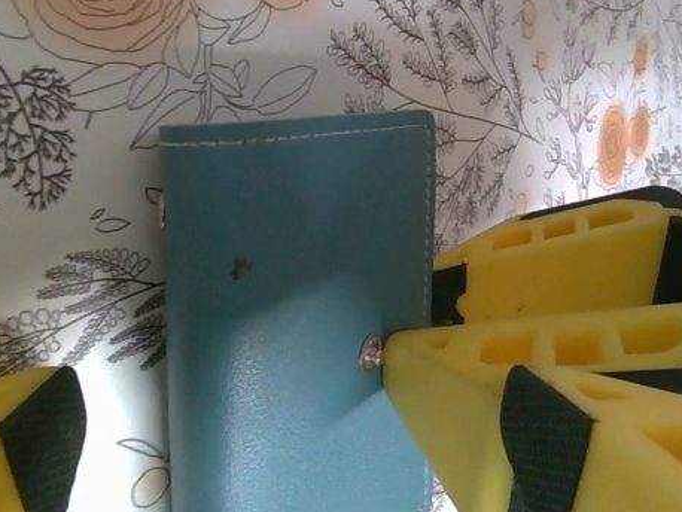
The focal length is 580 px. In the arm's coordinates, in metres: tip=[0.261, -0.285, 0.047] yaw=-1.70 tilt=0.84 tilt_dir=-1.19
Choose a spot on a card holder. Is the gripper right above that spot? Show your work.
Card holder: pixel (280, 313)
Going straight down, the gripper lands at: (238, 366)
Offset right in the image ≈ 0.009 m
Offset up in the image ≈ 0.008 m
Image right, in the arm's axes = (cos(yaw), sin(yaw)) = (cos(-1.70), sin(-1.70)) = (-0.129, -0.992)
Image up, in the arm's axes = (-sin(yaw), cos(yaw)) = (0.992, -0.129)
Move = offset right × image right + offset up × image up = 0.009 × (-0.129, -0.992) + 0.008 × (0.992, -0.129) = (0.007, -0.010) m
Goal = tip + move = (0.261, -0.285) + (0.007, -0.010) = (0.268, -0.295) m
Length of the move = √(0.007² + (-0.010)²) = 0.012 m
Lined up (within 0.02 m)? 0.012 < 0.02, so yes
